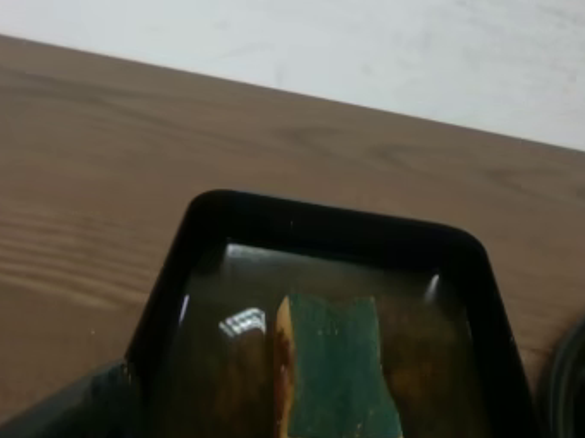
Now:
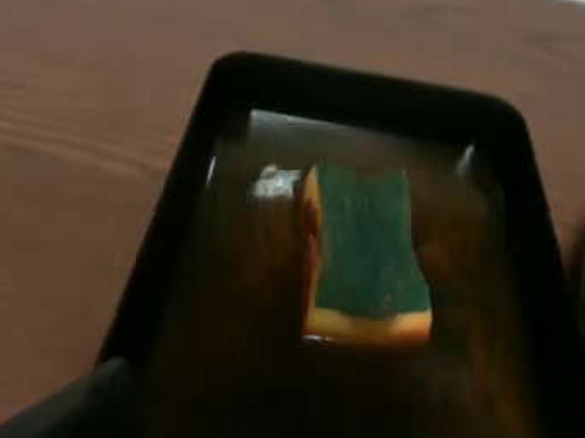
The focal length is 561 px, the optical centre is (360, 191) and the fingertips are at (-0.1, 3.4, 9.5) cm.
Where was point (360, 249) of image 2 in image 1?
[332, 378]
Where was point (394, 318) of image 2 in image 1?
out of view
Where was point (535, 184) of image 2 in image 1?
[499, 310]
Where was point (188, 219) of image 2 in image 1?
[161, 352]
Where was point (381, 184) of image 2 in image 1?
[351, 313]
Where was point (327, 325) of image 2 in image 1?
out of view
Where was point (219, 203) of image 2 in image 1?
[192, 336]
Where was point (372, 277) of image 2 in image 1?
[344, 405]
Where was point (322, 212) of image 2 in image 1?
[294, 341]
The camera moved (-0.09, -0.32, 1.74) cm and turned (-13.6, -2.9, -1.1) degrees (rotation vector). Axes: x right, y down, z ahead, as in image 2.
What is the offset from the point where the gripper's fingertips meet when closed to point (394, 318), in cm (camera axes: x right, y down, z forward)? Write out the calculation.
Match in image 1: out of view, so can't triangulate
Depth ~ 24.1 cm
Right of the camera = (x - centre x) * depth / focal length = (394 - 360) * 24.1 / 561 = 1.5 cm
Down from the camera = (y - centre y) * depth / focal length = (318 - 191) * 24.1 / 561 = 5.5 cm
Offset = (right, down, depth) - fingertips = (1.5, 5.5, 24.1) - (-0.1, 3.4, 9.5) = (1.6, 2.1, 14.6) cm
Between the fingers? no
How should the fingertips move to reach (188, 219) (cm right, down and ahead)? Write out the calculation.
Match in image 1: (161, 352)
Lens distortion: small, but the point shifts too little to triangulate reliably
Depth ~ 27.8 cm
Right of the camera = (x - centre x) * depth / focal length = (188 - 360) * 27.8 / 561 = -8.5 cm
Down from the camera = (y - centre y) * depth / focal length = (219 - 191) * 27.8 / 561 = 1.4 cm
Offset = (right, down, depth) - fingertips = (-8.5, 1.4, 27.8) - (-0.1, 3.4, 9.5) = (-8.4, -2.0, 18.3) cm
Between the fingers? no
